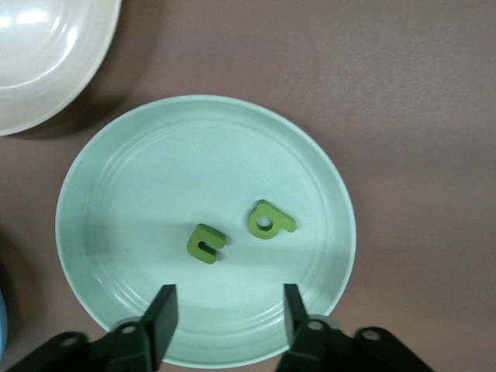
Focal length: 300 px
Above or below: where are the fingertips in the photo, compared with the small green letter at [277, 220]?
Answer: below
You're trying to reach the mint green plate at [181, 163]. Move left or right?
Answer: left
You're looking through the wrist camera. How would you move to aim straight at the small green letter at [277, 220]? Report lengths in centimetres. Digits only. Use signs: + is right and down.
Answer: 3.1, -3.1
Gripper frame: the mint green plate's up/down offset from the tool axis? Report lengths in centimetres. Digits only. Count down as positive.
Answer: -7.1
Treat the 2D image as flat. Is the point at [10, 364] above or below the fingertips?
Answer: below
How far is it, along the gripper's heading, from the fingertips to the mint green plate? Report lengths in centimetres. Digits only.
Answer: 5.0
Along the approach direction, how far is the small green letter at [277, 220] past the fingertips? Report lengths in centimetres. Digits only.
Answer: 4.9
